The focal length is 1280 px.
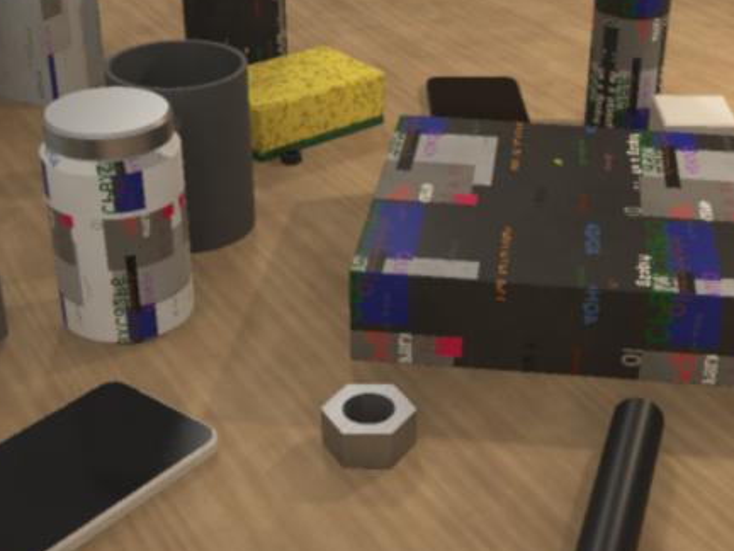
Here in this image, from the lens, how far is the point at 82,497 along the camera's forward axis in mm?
572

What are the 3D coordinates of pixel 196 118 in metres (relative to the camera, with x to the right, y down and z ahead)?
(-0.095, -0.088, 0.732)

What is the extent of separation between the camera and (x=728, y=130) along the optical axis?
32.23 inches

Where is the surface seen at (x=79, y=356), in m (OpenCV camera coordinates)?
(-0.148, 0.041, 0.681)

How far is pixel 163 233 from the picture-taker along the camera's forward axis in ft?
2.176

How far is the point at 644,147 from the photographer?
0.775 metres

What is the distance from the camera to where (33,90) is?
0.962 m

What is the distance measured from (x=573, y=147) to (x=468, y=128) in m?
0.069

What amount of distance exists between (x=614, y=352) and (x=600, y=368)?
0.012 m

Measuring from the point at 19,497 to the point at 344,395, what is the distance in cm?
14.9

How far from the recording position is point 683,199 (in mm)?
714

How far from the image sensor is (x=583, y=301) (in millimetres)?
636

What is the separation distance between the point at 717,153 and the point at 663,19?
0.446 feet

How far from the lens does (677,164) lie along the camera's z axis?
2.475 feet
